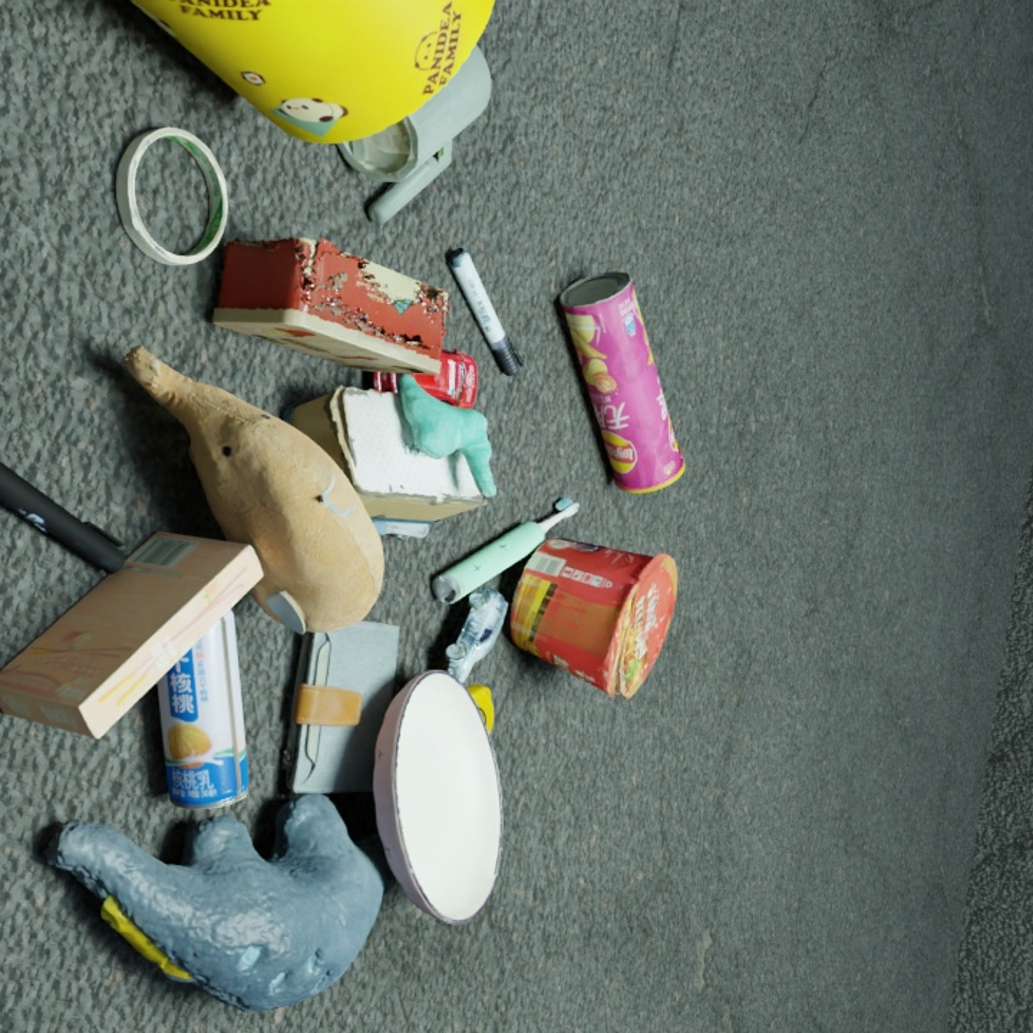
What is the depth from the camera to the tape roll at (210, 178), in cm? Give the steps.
Edges: (171, 126), (171, 266)
Real span parallel to the image plane: about 9.0 cm
Apparent span = 266 - 126 = 140 px
Focal length: about 1320 px
Distance from the camera = focal length * real span / apparent span = 1320 * 9.0 / 140 = 84.9 cm
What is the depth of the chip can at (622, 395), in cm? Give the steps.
Edges: (591, 276), (652, 491)
Real span parallel to the image plane: about 21.6 cm
Apparent span = sqrt((652 - 591)^2 + (491 - 276)^2) = 223 px
Distance from the camera = focal length * real span / apparent span = 1320 * 21.6 / 223 = 127.9 cm
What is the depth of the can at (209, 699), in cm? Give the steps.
Edges: (211, 628), (228, 806)
Real span parallel to the image plane: about 11.7 cm
Apparent span = sqrt((228 - 211)^2 + (806 - 628)^2) = 179 px
Distance from the camera = focal length * real span / apparent span = 1320 * 11.7 / 179 = 86.3 cm
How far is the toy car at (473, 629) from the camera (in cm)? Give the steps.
Edges: (496, 588), (457, 680)
Real span parallel to the image plane: about 8.4 cm
Apparent span = sqrt((496 - 457)^2 + (680 - 588)^2) = 100 px
Distance from the camera = focal length * real span / apparent span = 1320 * 8.4 / 100 = 110.9 cm
